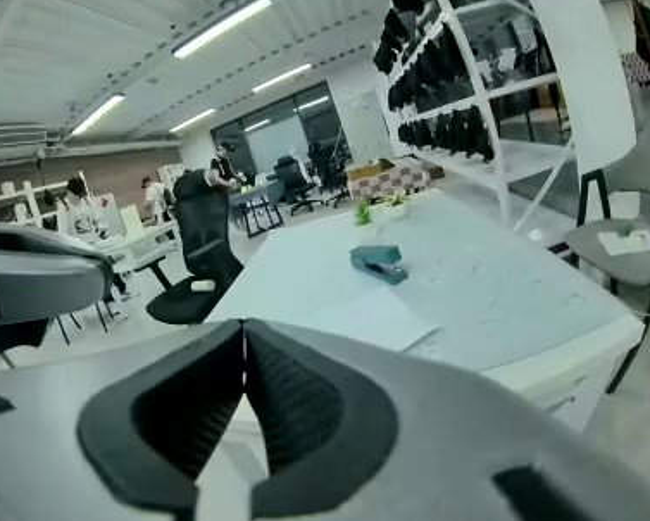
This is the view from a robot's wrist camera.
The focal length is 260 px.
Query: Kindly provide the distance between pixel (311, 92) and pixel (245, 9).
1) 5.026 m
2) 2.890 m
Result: 2
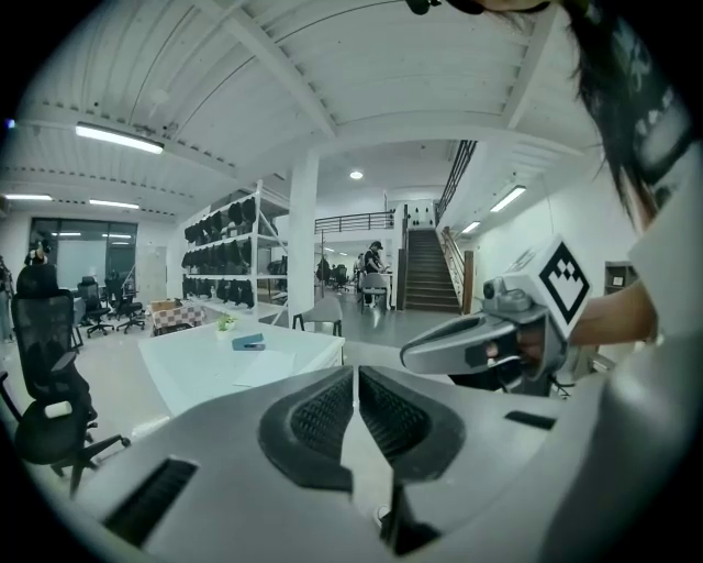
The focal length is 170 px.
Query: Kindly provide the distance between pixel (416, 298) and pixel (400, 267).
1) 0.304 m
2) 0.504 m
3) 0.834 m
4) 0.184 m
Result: 3
